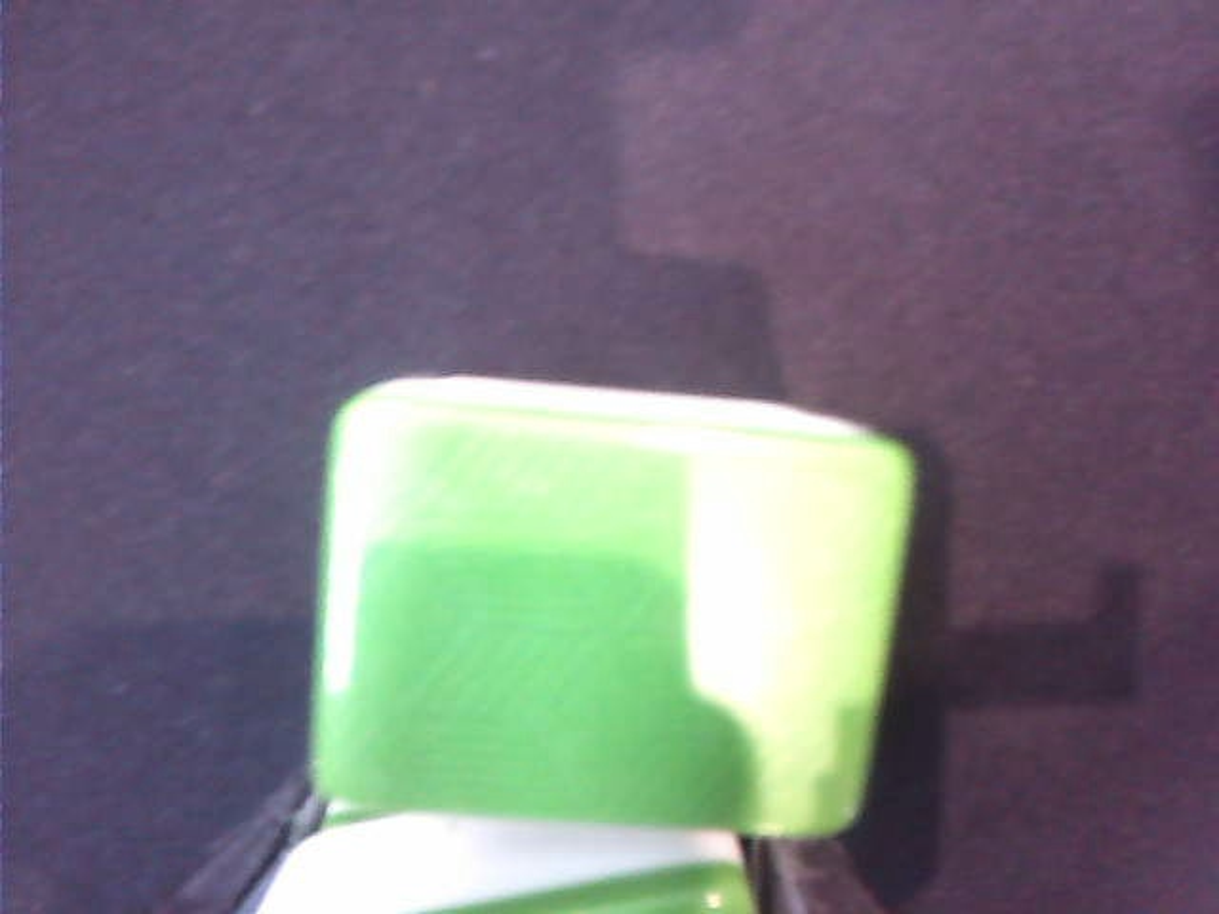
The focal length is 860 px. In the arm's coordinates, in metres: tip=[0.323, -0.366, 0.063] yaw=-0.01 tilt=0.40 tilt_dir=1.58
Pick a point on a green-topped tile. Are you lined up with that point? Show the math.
Green-topped tile: pixel (610, 610)
Going straight down, the gripper lands at: (541, 805)
Offset right in the image ≈ 0.008 m
Offset up in the image ≈ 0.029 m
Image right, in the arm's axes = (cos(yaw), sin(yaw)) = (cos(-0.01), sin(-0.01)) = (1.000, -0.010)
Image up, in the arm's axes = (-sin(yaw), cos(yaw)) = (0.010, 1.000)
Move = offset right · image right + offset up · image up = 0.008 · (1.000, -0.010) + 0.029 · (0.010, 1.000) = (0.008, 0.029) m
Target = tip + move = (0.323, -0.366) + (0.008, 0.029) = (0.331, -0.337) m
Distance to move = √(0.008² + 0.029²) = 0.030 m
Lined up (within 0.02 m)? 0.030 ≥ 0.02, so no
